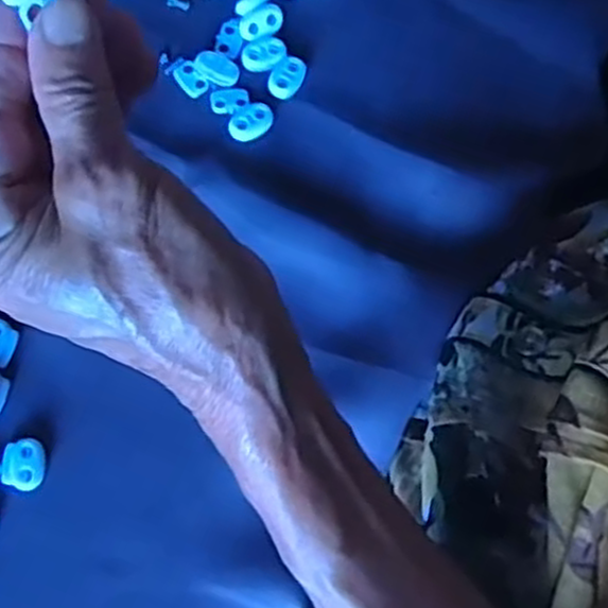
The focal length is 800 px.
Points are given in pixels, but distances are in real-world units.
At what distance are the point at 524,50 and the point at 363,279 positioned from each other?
14.5cm

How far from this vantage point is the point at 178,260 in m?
0.201

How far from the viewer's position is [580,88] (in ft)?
1.330

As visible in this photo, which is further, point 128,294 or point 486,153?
point 486,153

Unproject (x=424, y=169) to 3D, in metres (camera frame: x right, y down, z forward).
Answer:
(0.057, -0.065, 0.387)

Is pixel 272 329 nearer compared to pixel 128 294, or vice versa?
pixel 128 294

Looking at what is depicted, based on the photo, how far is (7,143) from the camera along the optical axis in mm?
204

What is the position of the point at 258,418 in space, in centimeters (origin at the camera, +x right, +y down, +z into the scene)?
(-1.2, 3.1, 21.7)

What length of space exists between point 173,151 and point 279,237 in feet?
0.221

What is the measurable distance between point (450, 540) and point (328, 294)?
4.69 inches

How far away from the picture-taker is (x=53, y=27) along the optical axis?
0.205m

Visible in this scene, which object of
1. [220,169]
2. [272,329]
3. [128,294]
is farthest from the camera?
[220,169]

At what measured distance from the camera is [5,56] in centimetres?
20.5

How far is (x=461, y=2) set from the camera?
1.341 ft

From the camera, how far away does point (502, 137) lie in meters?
0.399

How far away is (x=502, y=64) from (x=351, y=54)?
0.247ft

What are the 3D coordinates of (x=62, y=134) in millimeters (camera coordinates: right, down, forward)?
(-64, -45, 206)

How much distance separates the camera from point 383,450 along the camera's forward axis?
1.234 feet

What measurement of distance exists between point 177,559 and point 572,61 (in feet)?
1.003

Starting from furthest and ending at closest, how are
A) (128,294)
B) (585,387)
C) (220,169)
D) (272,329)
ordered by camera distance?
(220,169), (585,387), (272,329), (128,294)

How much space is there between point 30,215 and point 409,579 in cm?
15.7

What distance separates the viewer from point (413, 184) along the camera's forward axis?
38.7 cm
